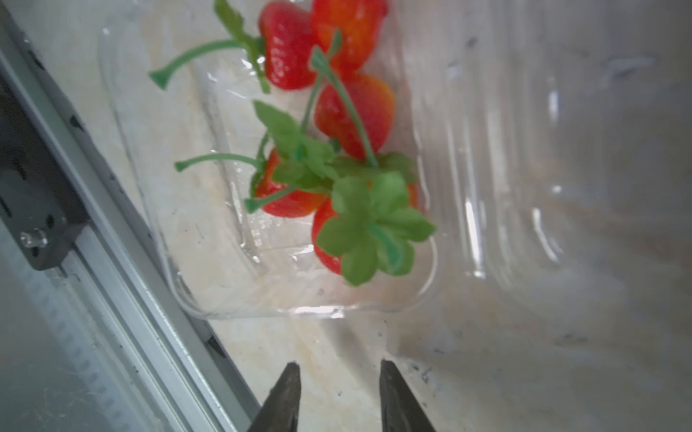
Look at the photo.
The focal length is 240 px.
1. The container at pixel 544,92, relative to the gripper: left side or right side?
Right.
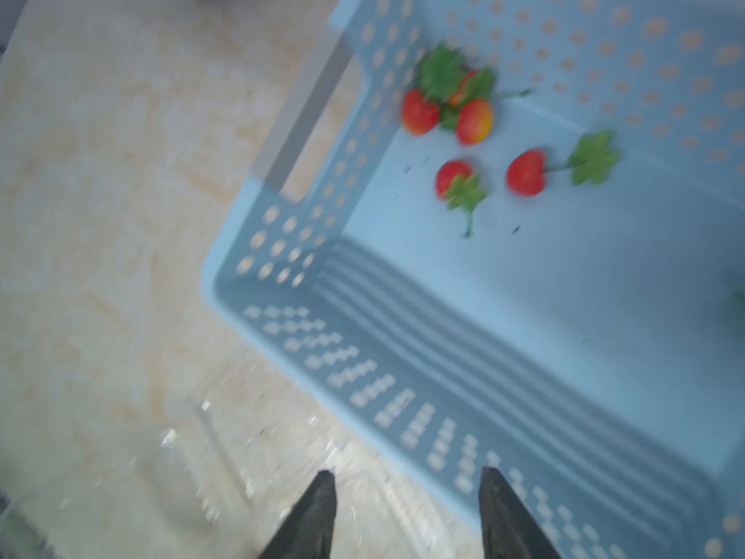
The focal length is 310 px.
2. The light blue perforated basket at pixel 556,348, relative to the gripper: left side or right side?
Right.
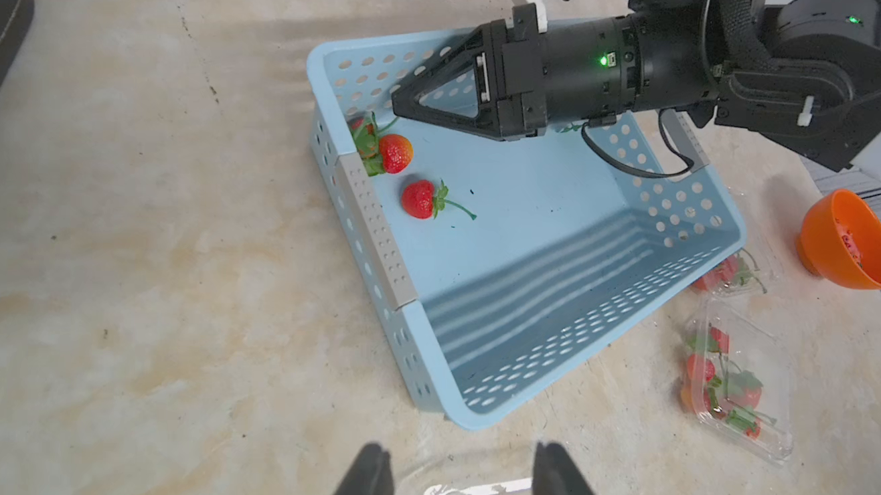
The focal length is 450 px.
3. The strawberry at pixel 424,201, relative to the gripper: left side or right side?
Left.
